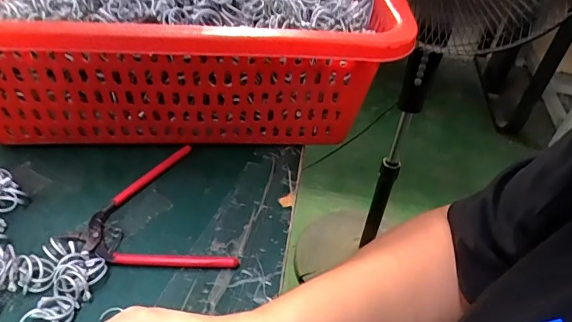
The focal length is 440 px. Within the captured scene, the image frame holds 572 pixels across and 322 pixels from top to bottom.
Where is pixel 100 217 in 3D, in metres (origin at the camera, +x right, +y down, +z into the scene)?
(-0.162, 0.049, 0.381)

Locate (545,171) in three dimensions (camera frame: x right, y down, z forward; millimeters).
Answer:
(142, 5, 239)

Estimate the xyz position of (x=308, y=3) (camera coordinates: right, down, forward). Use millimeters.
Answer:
(21, -148, 410)

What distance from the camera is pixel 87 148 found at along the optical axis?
45.5 centimetres

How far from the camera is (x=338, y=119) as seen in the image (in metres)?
0.452

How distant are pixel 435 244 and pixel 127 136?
1.017ft

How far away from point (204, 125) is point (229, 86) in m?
0.056

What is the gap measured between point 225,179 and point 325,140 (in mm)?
115

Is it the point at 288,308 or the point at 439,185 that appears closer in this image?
the point at 288,308

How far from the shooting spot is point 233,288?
34.7 centimetres

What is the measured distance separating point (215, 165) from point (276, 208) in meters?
0.082

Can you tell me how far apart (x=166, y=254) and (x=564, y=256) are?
0.282m

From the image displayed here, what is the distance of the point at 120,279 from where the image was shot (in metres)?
0.347

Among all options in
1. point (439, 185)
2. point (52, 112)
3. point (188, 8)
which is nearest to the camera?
point (188, 8)

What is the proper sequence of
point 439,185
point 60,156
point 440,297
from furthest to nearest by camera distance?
point 439,185 → point 60,156 → point 440,297

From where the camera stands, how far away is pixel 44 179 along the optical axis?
0.421 meters

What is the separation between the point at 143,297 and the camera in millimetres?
337

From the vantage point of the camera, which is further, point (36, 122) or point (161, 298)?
point (36, 122)

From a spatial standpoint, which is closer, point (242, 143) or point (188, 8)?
point (188, 8)

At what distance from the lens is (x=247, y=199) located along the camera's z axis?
417 mm

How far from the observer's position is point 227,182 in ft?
1.419

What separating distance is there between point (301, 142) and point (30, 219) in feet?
0.879
